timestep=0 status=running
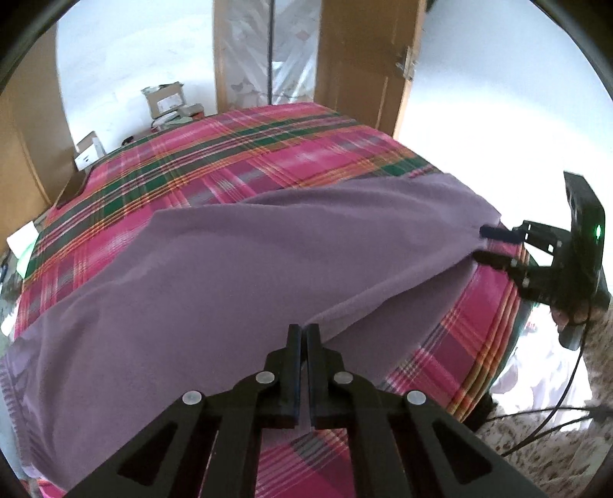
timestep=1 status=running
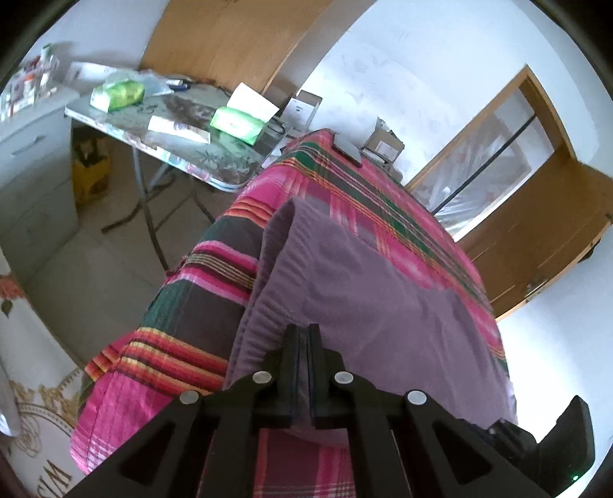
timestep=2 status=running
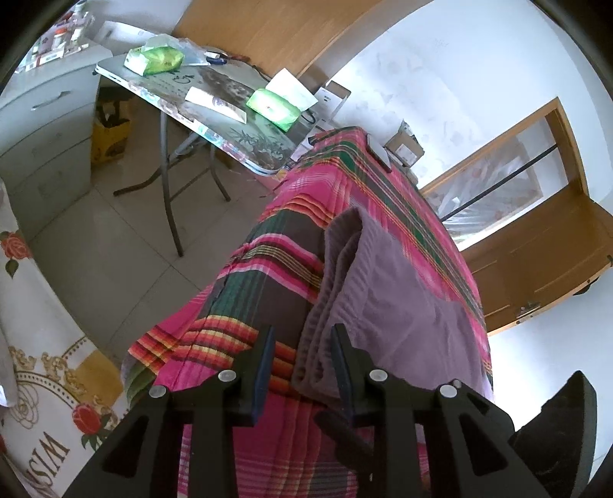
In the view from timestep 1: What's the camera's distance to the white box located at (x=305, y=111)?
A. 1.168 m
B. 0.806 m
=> A. 1.168 m
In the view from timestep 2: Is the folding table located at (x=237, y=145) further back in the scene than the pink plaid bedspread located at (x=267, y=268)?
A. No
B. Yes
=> B. Yes
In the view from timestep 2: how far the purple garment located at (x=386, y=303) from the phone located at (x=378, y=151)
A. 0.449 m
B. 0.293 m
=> A. 0.449 m
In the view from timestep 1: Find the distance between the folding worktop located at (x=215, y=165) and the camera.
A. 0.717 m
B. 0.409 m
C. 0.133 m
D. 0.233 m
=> B. 0.409 m
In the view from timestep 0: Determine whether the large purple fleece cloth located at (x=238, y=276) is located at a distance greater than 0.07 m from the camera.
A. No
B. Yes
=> B. Yes
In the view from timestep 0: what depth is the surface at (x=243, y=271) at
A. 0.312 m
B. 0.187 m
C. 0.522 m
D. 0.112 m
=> B. 0.187 m
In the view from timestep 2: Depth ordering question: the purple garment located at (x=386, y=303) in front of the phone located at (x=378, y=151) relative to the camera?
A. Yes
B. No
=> A. Yes
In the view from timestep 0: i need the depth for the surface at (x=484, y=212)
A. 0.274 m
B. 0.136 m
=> A. 0.274 m
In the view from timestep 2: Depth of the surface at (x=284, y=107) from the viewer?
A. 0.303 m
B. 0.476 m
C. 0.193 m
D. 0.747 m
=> B. 0.476 m
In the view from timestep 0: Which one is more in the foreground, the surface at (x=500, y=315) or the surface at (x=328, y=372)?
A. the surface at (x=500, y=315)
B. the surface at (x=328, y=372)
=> B. the surface at (x=328, y=372)
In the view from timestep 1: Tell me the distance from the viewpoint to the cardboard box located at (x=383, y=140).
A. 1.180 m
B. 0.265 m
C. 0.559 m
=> A. 1.180 m
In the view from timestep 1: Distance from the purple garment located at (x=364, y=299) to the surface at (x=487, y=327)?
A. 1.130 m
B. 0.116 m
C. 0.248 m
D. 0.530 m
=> D. 0.530 m
